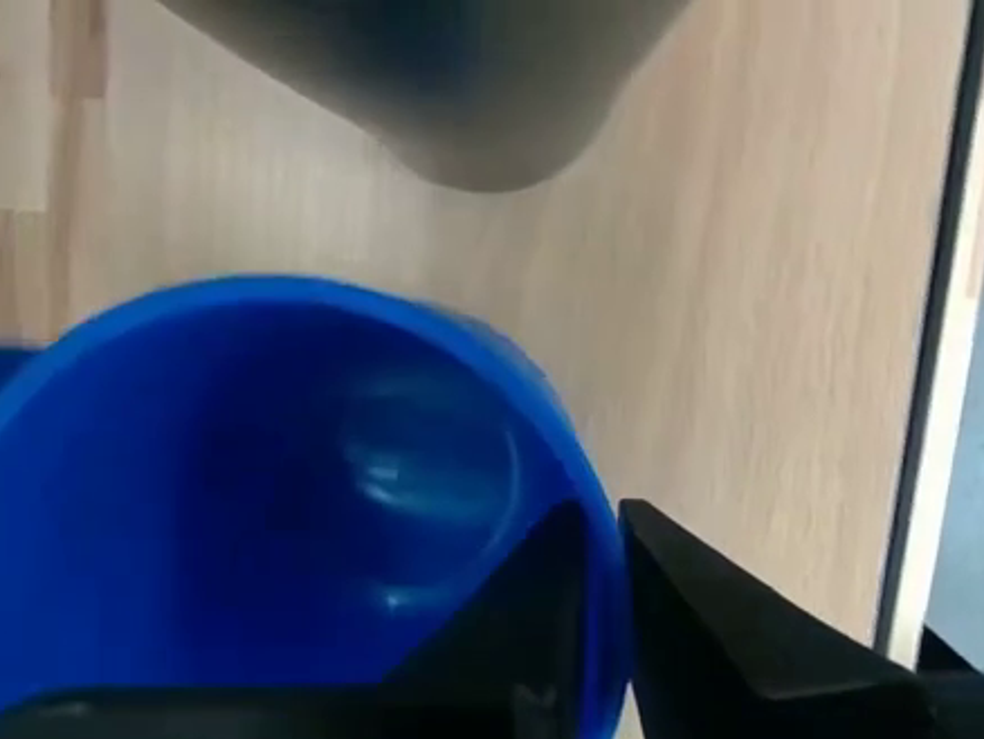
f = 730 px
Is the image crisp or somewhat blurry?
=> The image is somewhat blurry.
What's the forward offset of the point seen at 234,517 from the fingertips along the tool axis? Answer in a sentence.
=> Depth-wise, along the approach, the point seen at 234,517 lies in front of the fingers by 19 mm.
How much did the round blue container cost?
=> The photo can't tell.
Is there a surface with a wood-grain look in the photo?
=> Yes, a light surface with a wood-grain look is visible.
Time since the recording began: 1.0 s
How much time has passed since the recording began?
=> 1.0 s has passed since the recording began.
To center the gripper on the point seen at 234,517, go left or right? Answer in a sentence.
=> Horizontally, the point seen at 234,517 is offset from the gripper to the left.
